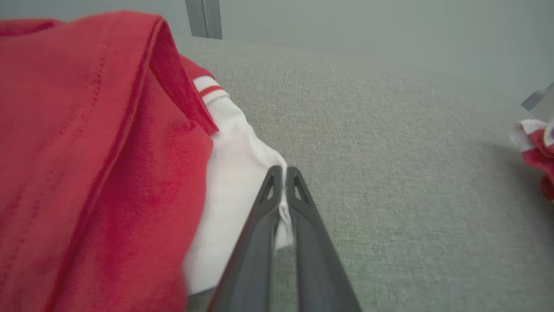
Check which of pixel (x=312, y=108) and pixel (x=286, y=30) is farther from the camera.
Pixel (x=286, y=30)
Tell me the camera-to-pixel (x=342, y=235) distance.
11.2 centimeters
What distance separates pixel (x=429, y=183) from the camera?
14.1 centimeters
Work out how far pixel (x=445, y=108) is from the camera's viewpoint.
20.5 centimeters
